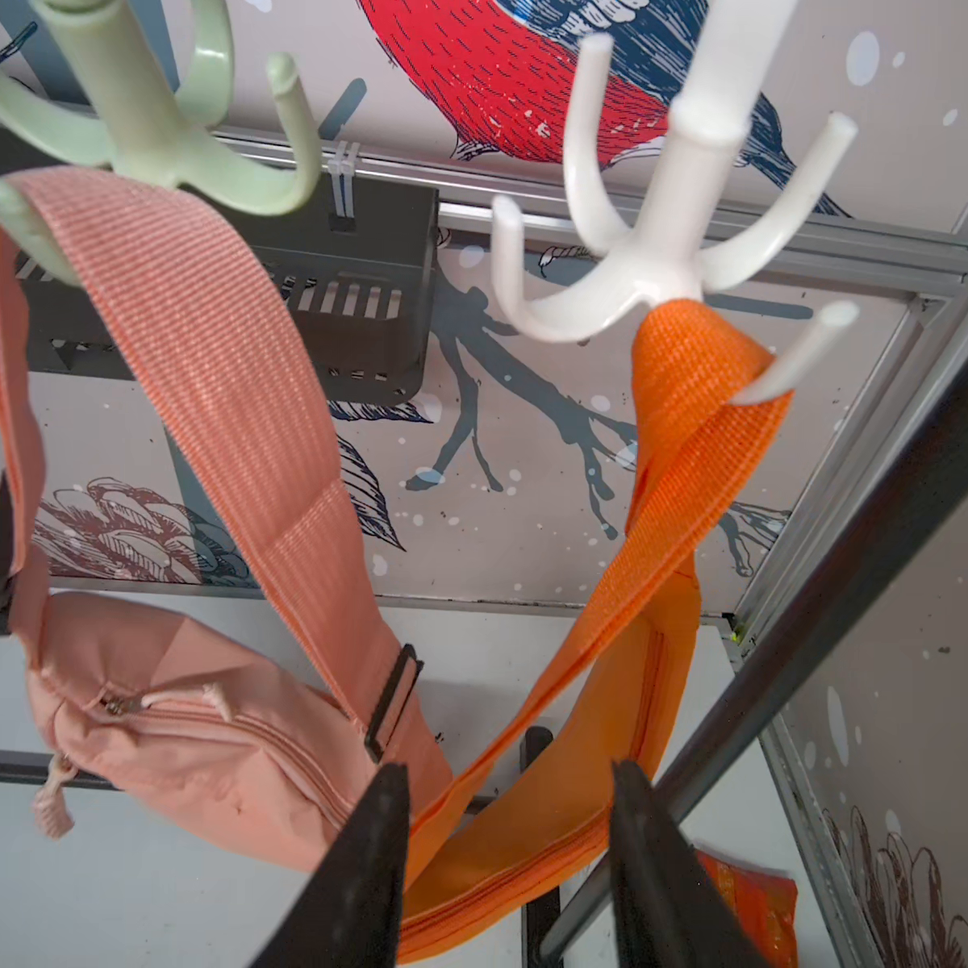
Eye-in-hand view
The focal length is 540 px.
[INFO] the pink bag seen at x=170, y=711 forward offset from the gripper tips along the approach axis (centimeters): 13.5
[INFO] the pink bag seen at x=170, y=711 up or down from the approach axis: down
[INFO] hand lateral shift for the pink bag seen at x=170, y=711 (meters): 0.175 left
